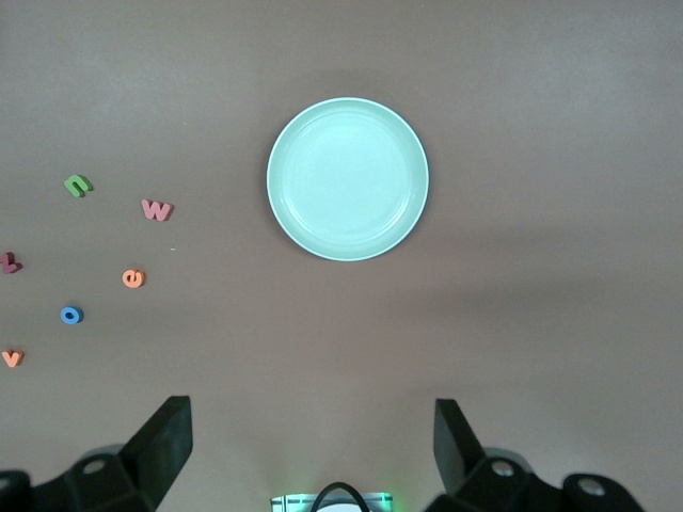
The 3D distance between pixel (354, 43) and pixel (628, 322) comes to 53.9 centimeters.
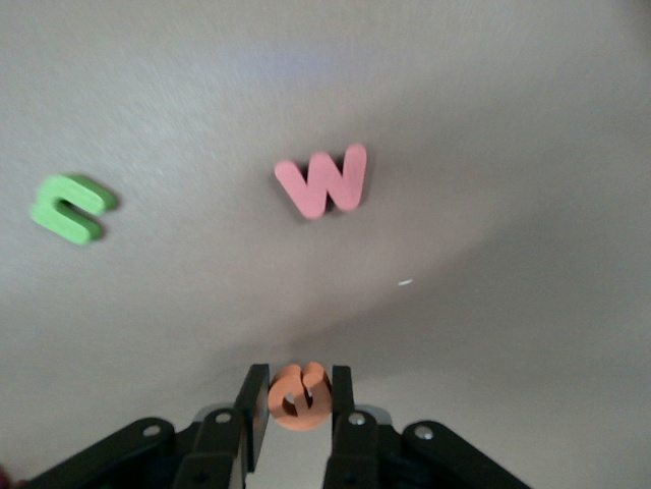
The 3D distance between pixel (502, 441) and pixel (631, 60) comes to 17.5 centimeters.
